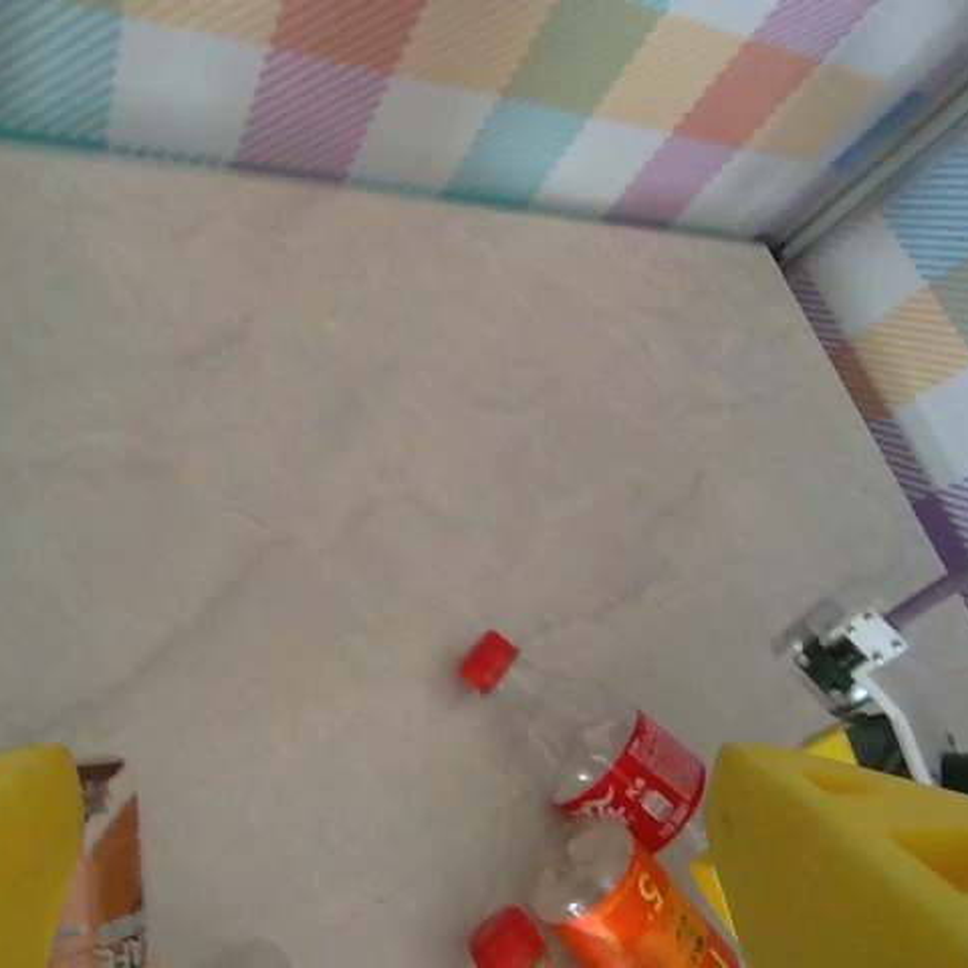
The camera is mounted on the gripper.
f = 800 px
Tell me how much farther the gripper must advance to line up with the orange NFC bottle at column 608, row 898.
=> Close to 6.3 inches.
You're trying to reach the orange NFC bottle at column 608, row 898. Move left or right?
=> Right, that's it.
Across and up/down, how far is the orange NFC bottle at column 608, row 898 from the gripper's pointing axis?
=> Shift 3.7 inches right and 9.4 inches down.
